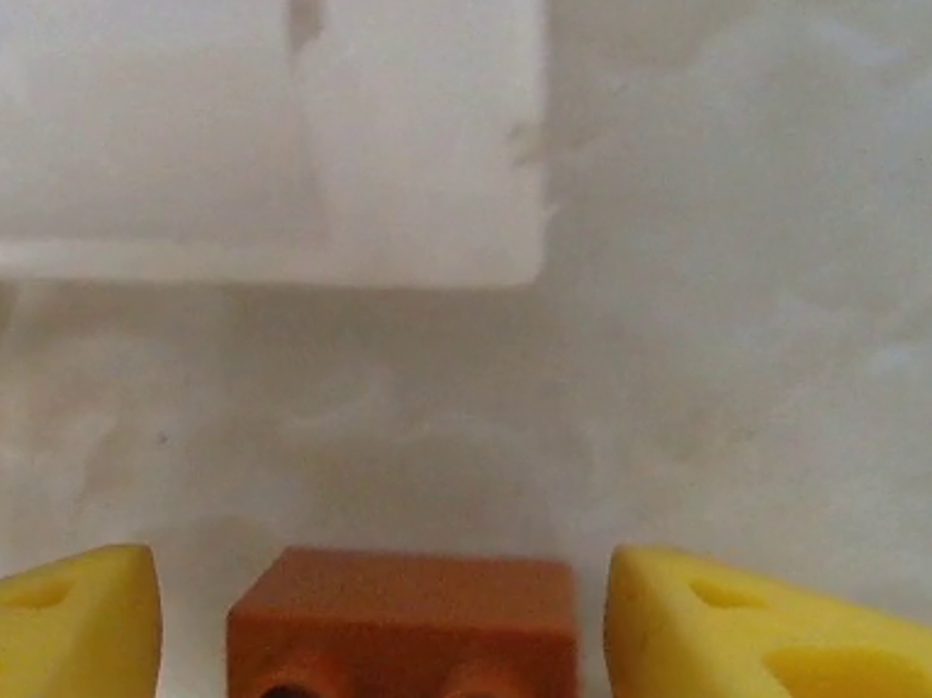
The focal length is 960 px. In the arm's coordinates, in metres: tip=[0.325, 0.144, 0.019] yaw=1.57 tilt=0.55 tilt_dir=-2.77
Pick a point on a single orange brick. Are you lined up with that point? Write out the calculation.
Single orange brick: pixel (402, 674)
Going straight down, the gripper lands at: (384, 595)
Gap right in the picture ≈ 0.005 m
Gap up in the picture ≈ -0.002 m
Picture right, in the arm's axes = (cos(yaw), sin(yaw)) = (cos(1.57), sin(1.57)) = (0.001, 1.000)
Picture up, in the arm's axes = (-sin(yaw), cos(yaw)) = (-1.000, 0.001)
Move = gap right × picture right + gap up × picture up = 0.005 × (0.001, 1.000) + (-0.002) × (-1.000, 0.001) = (0.002, 0.005) m
Target = tip + move = (0.325, 0.144) + (0.002, 0.005) = (0.327, 0.149) m
Distance to move = √(0.002² + 0.005²) = 0.005 m
Lined up (within 0.02 m)? 0.005 < 0.02, so yes
